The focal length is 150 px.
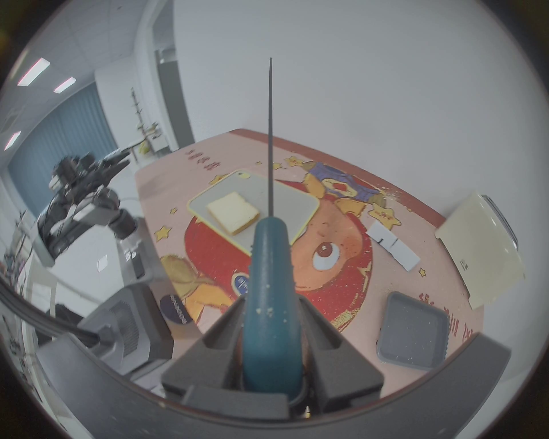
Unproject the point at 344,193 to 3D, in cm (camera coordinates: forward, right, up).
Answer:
(35.3, 18.0, 6.7)

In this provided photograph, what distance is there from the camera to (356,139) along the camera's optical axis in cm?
40.4

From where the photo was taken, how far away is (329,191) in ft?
1.16

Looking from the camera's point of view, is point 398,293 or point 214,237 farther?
point 214,237

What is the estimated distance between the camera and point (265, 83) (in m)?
0.48

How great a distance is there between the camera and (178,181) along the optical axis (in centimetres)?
39.3

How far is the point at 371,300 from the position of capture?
0.608 feet

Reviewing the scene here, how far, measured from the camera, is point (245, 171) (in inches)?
16.22

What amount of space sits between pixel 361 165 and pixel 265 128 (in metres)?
0.46

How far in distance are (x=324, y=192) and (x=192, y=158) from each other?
1.594ft

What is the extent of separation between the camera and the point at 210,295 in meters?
0.19

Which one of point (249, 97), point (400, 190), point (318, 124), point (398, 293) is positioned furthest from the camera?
point (249, 97)

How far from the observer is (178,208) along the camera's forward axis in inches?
12.42

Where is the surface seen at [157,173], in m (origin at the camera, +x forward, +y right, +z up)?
(0.437, -0.422, 0.166)

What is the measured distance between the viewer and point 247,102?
609 mm

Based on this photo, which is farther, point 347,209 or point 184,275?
point 347,209

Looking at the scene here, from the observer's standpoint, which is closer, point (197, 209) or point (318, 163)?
point (197, 209)

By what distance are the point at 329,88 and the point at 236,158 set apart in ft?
1.27

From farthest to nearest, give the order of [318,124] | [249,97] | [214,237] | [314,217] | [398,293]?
[249,97], [318,124], [314,217], [214,237], [398,293]

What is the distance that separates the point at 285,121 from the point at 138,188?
1.998 ft

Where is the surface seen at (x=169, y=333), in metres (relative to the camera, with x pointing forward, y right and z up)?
(0.184, -0.182, -0.199)

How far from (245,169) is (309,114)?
1.038ft

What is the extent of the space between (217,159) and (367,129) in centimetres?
49.9
